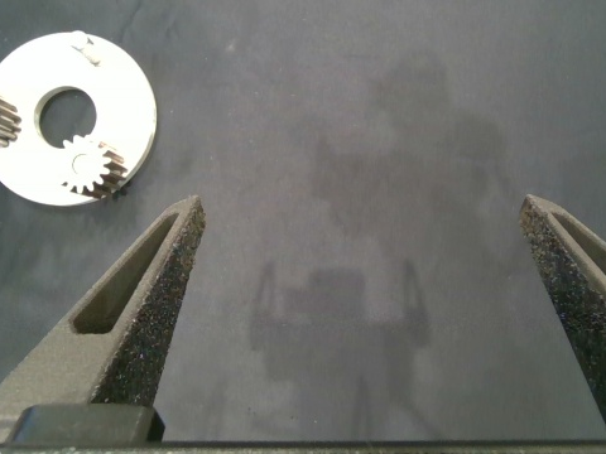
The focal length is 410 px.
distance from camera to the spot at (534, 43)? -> 31.9 cm.
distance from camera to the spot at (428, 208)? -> 31.2 cm.
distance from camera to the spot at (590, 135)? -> 30.9 cm.
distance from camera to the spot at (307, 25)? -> 33.3 cm.
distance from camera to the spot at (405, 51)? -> 32.5 cm.
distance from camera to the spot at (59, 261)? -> 32.6 cm.
